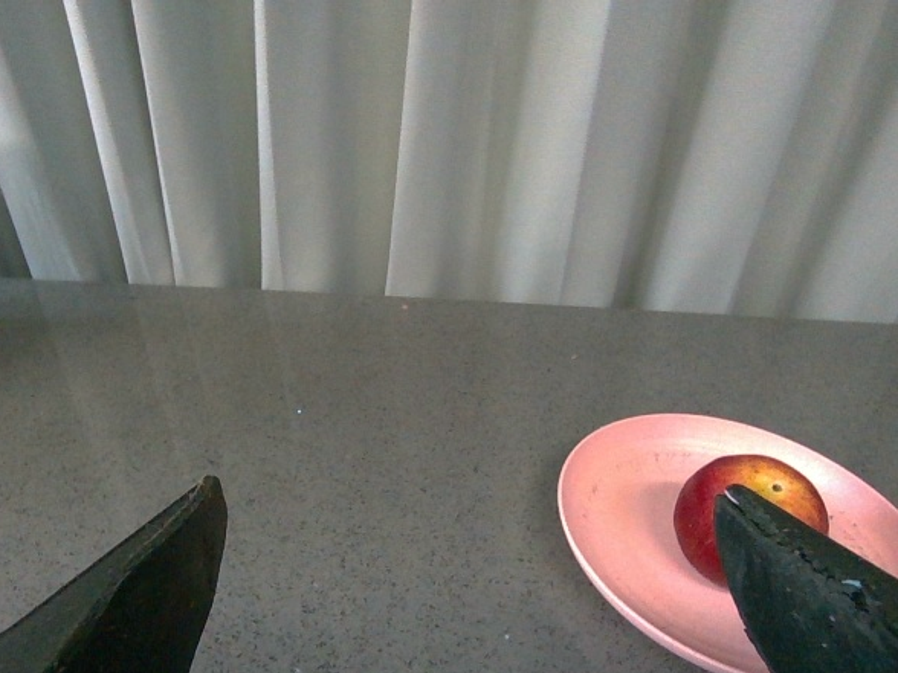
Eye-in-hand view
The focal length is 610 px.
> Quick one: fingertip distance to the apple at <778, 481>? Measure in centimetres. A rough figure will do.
Estimated at 32 cm.
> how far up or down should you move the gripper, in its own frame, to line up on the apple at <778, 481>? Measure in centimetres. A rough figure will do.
The up/down offset of the apple at <778, 481> from the tool axis, in the tool frame, is 16 cm down.
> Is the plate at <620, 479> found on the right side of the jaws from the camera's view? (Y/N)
Y
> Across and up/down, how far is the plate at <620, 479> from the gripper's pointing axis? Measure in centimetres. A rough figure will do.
The gripper should go 15 cm to the right and 22 cm down.
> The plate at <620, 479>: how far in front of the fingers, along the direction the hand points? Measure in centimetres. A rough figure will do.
Around 27 cm to go.
